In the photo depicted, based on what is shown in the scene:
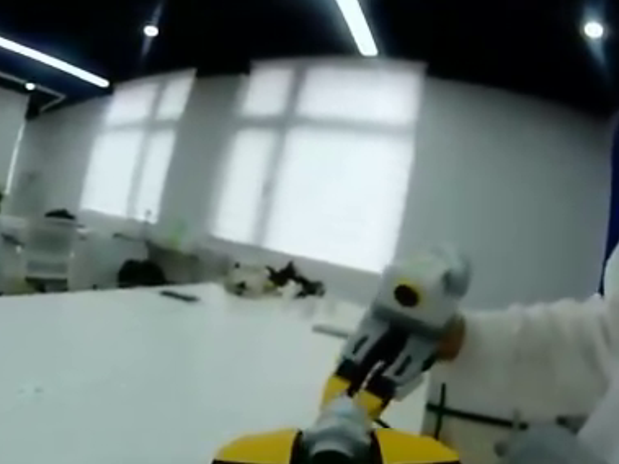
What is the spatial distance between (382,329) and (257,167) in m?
2.729

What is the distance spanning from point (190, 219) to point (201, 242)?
26.5 cm

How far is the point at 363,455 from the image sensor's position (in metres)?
0.086

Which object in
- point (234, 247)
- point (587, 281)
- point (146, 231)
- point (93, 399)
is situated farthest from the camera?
point (146, 231)

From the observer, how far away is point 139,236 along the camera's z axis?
3.260 m

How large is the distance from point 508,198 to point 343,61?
178.4cm

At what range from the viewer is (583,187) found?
2.050 m

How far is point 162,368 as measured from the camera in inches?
26.71

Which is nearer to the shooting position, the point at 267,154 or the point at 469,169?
the point at 469,169

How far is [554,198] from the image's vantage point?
2131 mm

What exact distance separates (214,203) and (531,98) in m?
2.859

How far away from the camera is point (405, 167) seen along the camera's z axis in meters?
2.527

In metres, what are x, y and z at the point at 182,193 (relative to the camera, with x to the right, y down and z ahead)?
(-1.219, -0.388, 3.155)

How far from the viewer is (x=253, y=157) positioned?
2.942m

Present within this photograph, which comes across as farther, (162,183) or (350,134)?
(162,183)

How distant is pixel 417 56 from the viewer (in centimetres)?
255.9

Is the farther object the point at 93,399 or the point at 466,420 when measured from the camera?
the point at 466,420

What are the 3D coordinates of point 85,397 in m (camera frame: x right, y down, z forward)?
(-0.401, 0.272, 0.461)

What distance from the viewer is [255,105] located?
3002mm

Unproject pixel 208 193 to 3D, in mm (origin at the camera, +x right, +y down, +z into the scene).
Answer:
(-923, -363, 3058)

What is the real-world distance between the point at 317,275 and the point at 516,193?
1668 millimetres

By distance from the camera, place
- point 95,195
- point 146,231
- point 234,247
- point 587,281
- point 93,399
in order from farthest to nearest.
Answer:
point 95,195, point 146,231, point 234,247, point 587,281, point 93,399

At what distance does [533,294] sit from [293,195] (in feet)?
6.665
